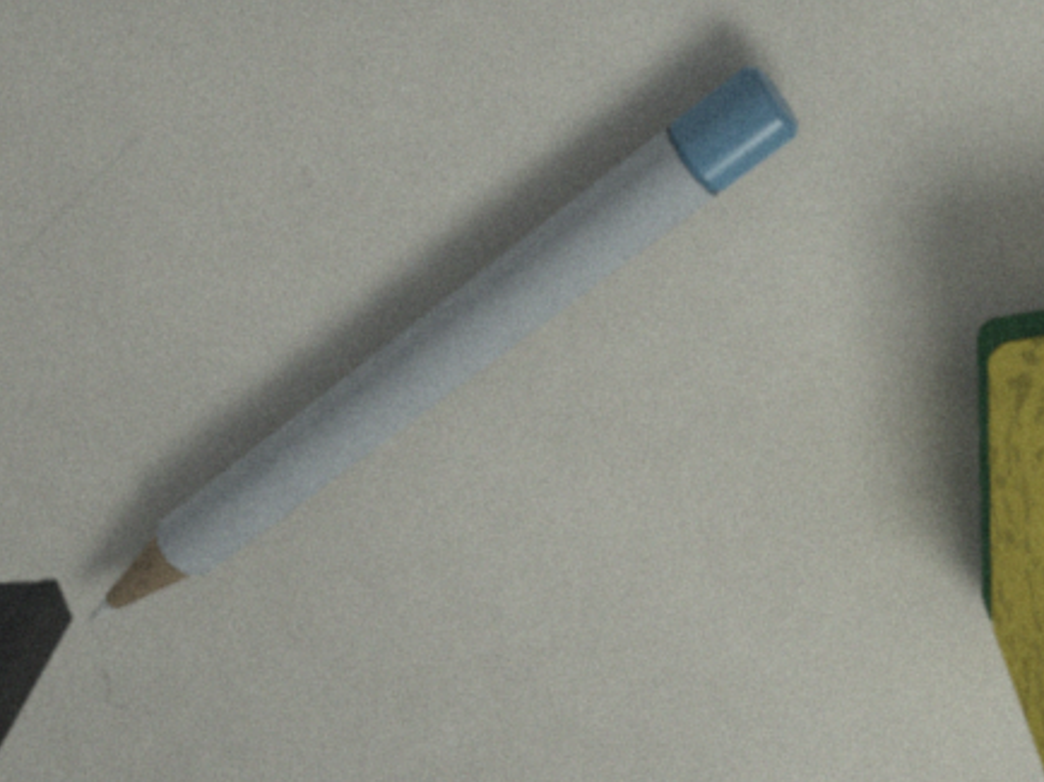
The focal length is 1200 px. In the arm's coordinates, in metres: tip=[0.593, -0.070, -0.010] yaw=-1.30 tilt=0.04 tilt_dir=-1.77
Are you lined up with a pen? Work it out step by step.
Pen: pixel (470, 328)
Spot straight below the gripper: (584, 293)
Error right in the image ~ -0.015 m
Error up in the image ~ -0.003 m
Image right, in the arm's axes = (cos(yaw), sin(yaw)) = (cos(-1.30), sin(-1.30)) = (0.267, -0.964)
Image up, in the arm's axes = (-sin(yaw), cos(yaw)) = (0.964, 0.267)
Move = error right * image right + error up * image up = -0.015 * (0.267, -0.964) + (-0.003) * (0.964, 0.267) = (-0.007, 0.014) m
Target = tip + move = (0.593, -0.070) + (-0.007, 0.014) = (0.586, -0.056) m
Length of the move = sqrt((-0.007)**2 + 0.014**2) = 0.016 m
Lined up (within 0.02 m)? 0.016 < 0.02, so yes
